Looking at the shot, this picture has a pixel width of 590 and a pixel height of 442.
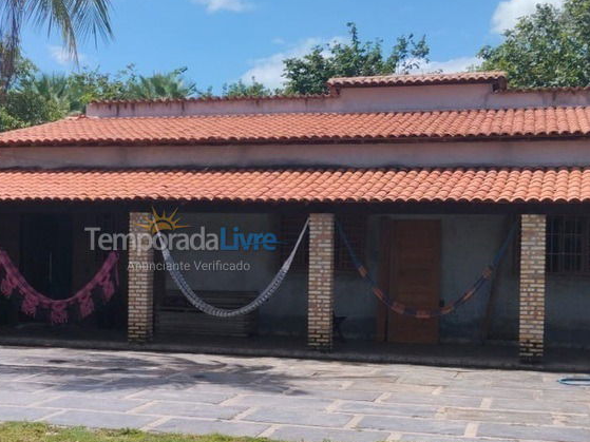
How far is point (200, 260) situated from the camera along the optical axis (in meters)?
17.2

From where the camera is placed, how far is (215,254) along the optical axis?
17.2 m

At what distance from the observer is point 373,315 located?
1661 cm

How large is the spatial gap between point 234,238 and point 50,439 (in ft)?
32.1

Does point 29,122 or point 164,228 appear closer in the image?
point 164,228

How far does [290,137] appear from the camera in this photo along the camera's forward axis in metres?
17.1

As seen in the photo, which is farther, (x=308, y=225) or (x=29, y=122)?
(x=29, y=122)

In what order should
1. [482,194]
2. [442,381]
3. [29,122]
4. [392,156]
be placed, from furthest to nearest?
[29,122] > [392,156] > [482,194] > [442,381]

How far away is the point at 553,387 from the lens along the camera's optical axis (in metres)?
11.7

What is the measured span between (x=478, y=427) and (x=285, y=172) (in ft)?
28.5

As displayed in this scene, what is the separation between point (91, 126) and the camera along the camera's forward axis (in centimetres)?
1947

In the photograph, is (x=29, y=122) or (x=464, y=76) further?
(x=29, y=122)

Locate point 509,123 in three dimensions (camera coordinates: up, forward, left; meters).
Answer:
(1.61, 17.20, -3.52)

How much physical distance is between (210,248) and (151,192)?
2158 millimetres

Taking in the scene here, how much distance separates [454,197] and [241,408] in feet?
19.0

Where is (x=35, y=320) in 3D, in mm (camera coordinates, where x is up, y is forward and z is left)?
(-1865, 18491, 4874)

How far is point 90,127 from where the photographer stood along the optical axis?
19.4m

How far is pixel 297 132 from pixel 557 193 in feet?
16.7

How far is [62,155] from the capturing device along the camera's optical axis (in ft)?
60.1

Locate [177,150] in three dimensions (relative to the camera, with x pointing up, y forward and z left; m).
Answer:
(1.26, 17.78, 2.09)

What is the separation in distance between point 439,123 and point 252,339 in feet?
16.1

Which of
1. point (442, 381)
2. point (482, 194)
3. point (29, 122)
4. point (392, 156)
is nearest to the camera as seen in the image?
point (442, 381)

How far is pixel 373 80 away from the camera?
19444 mm
